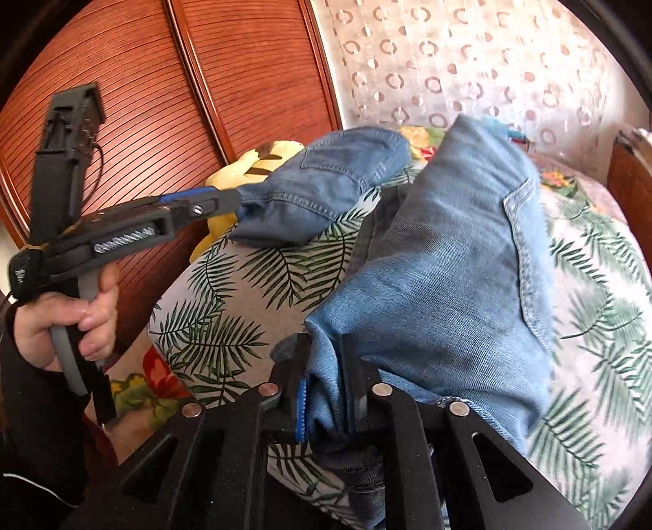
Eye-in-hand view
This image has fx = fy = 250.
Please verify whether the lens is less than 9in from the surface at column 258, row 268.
No.
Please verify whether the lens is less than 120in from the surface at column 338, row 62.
Yes.
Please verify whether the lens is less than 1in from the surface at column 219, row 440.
No.
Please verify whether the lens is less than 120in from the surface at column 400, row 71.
Yes.
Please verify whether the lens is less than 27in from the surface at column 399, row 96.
No.
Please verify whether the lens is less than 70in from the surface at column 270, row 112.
Yes.
